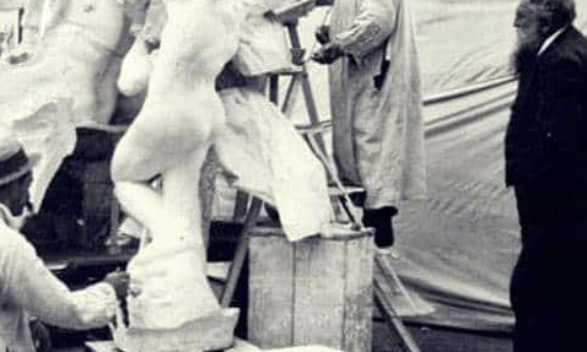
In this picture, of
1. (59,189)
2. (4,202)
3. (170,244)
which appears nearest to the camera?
(4,202)

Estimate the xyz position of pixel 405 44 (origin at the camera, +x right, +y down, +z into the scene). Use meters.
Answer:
(0.49, -0.57, 5.98)

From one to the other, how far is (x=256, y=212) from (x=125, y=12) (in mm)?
1059

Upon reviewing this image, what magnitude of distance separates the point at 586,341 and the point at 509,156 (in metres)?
0.72

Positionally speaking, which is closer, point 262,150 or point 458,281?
point 262,150

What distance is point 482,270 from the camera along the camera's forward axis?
24.1 ft

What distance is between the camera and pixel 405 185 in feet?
19.9

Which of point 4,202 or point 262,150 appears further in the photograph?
point 262,150

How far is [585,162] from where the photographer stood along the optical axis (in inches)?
187

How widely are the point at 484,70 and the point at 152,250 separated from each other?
2803 mm

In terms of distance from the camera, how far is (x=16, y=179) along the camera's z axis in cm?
426

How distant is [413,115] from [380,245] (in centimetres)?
61

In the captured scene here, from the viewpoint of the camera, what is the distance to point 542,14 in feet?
15.8

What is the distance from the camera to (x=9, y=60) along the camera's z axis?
20.1 feet

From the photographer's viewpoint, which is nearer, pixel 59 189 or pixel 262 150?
pixel 262 150

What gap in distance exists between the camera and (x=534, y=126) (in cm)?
477

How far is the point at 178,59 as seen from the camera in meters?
5.19

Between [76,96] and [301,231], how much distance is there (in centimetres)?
128

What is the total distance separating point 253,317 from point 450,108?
238cm

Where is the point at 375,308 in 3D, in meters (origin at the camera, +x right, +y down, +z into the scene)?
(0.44, 0.72, 7.46)

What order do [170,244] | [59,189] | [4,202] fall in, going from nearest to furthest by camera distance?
[4,202] < [170,244] < [59,189]

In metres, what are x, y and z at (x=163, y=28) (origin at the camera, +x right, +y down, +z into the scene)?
(-0.51, -0.58, 5.40)

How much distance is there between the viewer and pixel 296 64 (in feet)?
19.4
